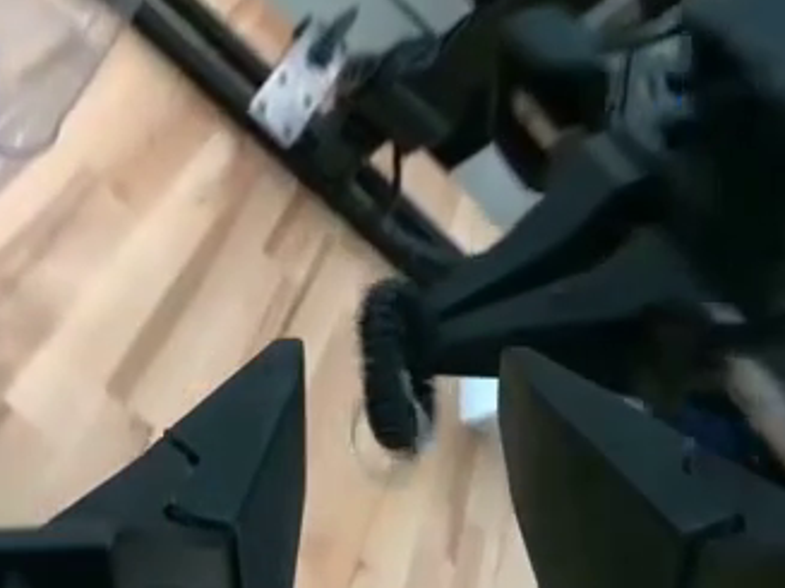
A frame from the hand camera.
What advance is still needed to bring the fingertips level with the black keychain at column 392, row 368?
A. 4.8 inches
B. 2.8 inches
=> B.
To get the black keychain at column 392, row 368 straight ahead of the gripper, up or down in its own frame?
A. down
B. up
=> A.
